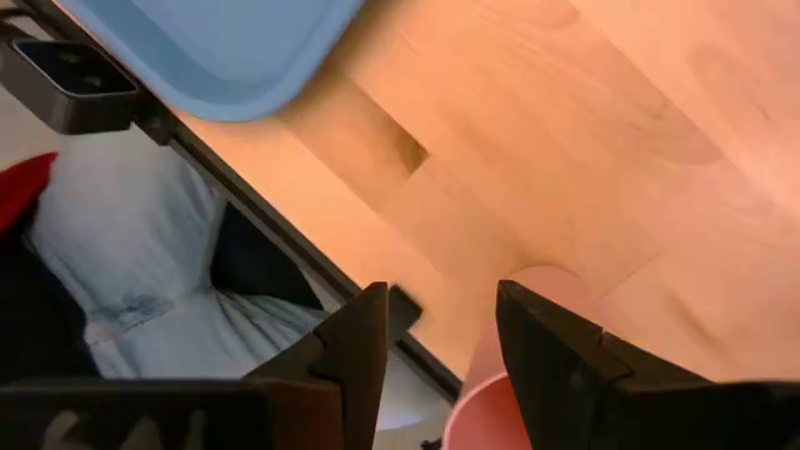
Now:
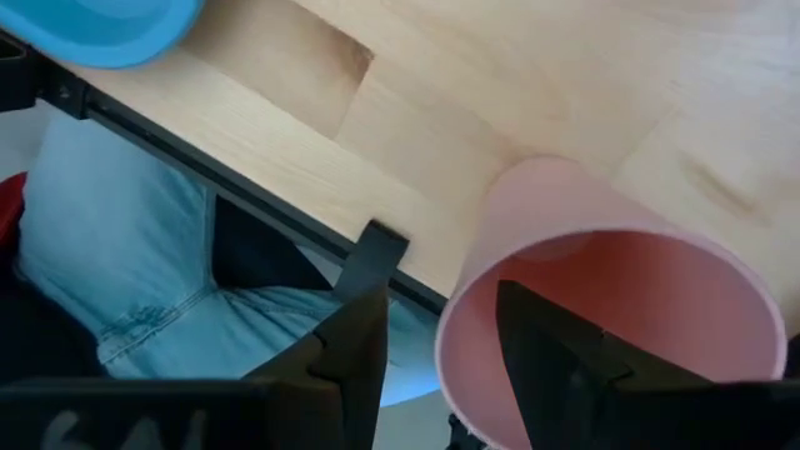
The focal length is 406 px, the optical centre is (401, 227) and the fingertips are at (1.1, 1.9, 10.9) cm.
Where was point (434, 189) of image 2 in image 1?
[454, 272]
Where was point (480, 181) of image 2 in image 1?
[496, 275]
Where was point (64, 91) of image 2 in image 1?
[156, 122]
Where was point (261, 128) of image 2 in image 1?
[318, 189]
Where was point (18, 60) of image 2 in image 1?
[131, 95]
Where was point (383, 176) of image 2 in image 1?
[411, 251]
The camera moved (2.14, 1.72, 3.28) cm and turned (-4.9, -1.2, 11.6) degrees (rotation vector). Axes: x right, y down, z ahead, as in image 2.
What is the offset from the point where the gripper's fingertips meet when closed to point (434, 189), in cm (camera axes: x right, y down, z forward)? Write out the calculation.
Match in image 1: (454, 272)
Lens distortion: small
With the camera's turn undone = (454, 272) rotated by (4.9, 1.2, -11.6) degrees = (467, 225)
Disparity in y = 225 - 189 = 36 px
Pixels from centre = 225 - 227 = -2 px
Depth = (focal length · move down - pixels from centre · move ahead) / disparity = (406 · 1.72 - (-2) · 3.28) / 36 = (698.32 - (-6.56)) / 36 = 704.88 / 36 = 19.6 cm
Right of the camera = (x - centre x) · depth / focal length = (434 - 401) · 19.6 / 406 = 1.6 cm
Down from the camera = (y - centre y) · depth / focal length = (189 - 227) · 19.6 / 406 = -1.8 cm
Offset = (right, down, depth) - fingertips = (1.6, -1.8, 19.6) - (1.1, 1.9, 10.9) = (0.5, -3.7, 8.7) cm
Would closing now pinch that exact spot? no
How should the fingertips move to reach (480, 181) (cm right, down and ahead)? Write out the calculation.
Match in image 1: (496, 275)
Lens distortion: small
With the camera's turn undone = (496, 275) rotated by (4.9, 1.2, -11.6) degrees = (509, 220)
Disparity in y = 220 - 181 = 39 px
Pixels from centre = 220 - 227 = -7 px
Depth = (focal length · move down - pixels from centre · move ahead) / disparity = (406 · 1.72 - (-7) · 3.28) / 39 = (698.32 - (-22.96)) / 39 = 721.28 / 39 = 18.5 cm
Right of the camera = (x - centre x) · depth / focal length = (480 - 401) · 18.5 / 406 = 3.6 cm
Down from the camera = (y - centre y) · depth / focal length = (181 - 227) · 18.5 / 406 = -2.1 cm
Offset = (right, down, depth) - fingertips = (3.6, -2.1, 18.5) - (1.1, 1.9, 10.9) = (2.5, -4.0, 7.6) cm
Would closing now pinch that exact spot? no
